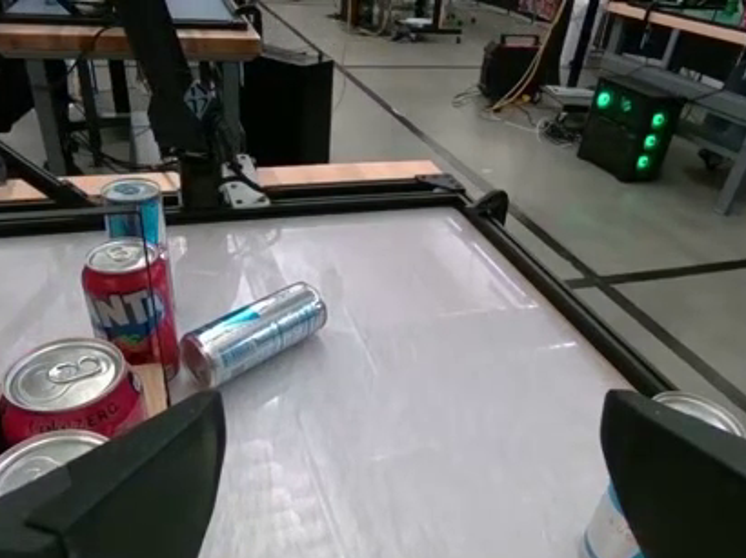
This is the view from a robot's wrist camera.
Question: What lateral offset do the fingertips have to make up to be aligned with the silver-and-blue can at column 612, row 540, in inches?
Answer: Should be 6.0 in to the right.

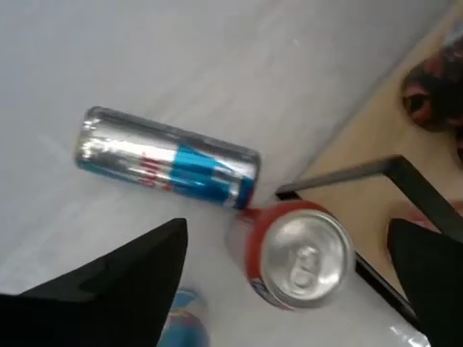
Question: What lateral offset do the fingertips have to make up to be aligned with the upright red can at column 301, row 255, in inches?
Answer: Should be 0.6 in to the right.

